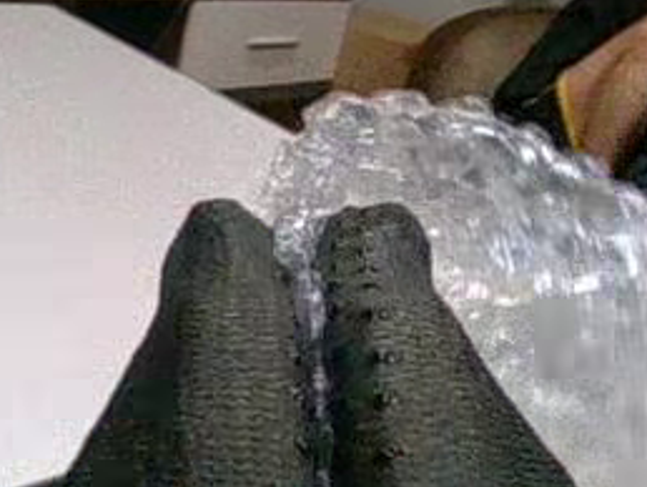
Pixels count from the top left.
With the surface at 452,395 set to zero depth, the surface at 11,417 sits at 332 mm.
Of the surface at 600,428 and the surface at 221,362, the one farther from the camera is the surface at 600,428.
Between the surface at 89,36 and the surface at 605,79, the one closer to the camera is the surface at 89,36.
The distance between the lens and the surface at 259,299 is 78 mm.
A straight line from the surface at 452,395 to the surface at 89,36 would be 964 mm long.
The Euclidean distance from the surface at 600,428 to the surface at 605,79 measures 1551 mm.
